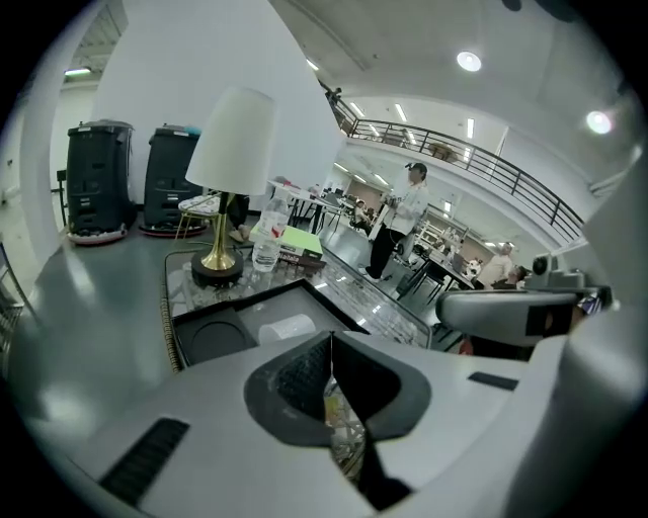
what depth is the point at [365, 239] at
A. 2.8 m B. 4.3 m

B.

Which is nearer to the camera, would you say: the point at [239, 218] or the point at [382, 171]?
A. the point at [239, 218] B. the point at [382, 171]

A.

I'd like the distance from the camera to the point at [416, 342].
A. 0.4 m B. 0.2 m

A.

Next, the distance between the point at [243, 139] and the point at [416, 342].
A. 0.2 m B. 0.6 m C. 0.4 m

B.

